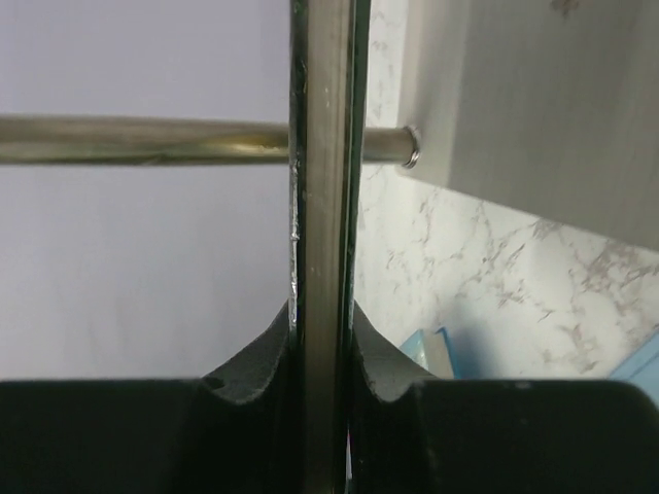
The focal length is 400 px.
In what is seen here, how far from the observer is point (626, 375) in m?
0.20

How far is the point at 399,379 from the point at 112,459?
0.06 meters

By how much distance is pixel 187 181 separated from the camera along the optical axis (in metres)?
0.58

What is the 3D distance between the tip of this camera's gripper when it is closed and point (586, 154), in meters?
0.12

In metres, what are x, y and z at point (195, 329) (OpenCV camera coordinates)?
(-0.215, 0.133, 0.651)

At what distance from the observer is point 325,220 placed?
3.25 inches

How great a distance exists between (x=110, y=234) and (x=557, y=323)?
553mm

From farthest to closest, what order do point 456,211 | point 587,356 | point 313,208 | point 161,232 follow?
point 161,232
point 456,211
point 587,356
point 313,208

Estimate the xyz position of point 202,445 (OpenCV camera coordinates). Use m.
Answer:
(-0.012, 0.019, 0.039)

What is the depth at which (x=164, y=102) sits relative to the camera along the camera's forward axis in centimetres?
53.9

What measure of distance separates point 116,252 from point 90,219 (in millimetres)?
57

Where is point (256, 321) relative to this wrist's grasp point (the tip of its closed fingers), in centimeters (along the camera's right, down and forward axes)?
(-11.9, 10.5, 53.7)

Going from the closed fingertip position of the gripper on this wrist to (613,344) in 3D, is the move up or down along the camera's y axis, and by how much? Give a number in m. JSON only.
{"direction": "down", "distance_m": 0.032}

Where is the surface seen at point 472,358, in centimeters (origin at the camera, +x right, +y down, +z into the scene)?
(12.0, 9.2, 33.2)

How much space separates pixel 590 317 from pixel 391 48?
319 mm

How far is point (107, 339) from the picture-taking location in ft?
1.99

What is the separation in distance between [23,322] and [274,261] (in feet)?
1.20

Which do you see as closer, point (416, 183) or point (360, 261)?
point (416, 183)

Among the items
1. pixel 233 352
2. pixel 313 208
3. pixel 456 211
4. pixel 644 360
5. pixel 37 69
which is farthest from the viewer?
pixel 233 352

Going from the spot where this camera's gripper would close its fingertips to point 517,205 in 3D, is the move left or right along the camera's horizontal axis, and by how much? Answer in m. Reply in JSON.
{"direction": "right", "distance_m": 0.095}

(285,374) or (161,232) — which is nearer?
(285,374)

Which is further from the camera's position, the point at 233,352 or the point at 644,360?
the point at 233,352

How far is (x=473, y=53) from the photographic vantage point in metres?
0.21

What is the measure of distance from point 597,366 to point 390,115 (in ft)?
0.99

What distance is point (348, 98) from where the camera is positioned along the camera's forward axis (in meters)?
0.08

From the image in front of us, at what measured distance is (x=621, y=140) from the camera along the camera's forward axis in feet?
0.48

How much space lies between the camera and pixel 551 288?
0.837 ft
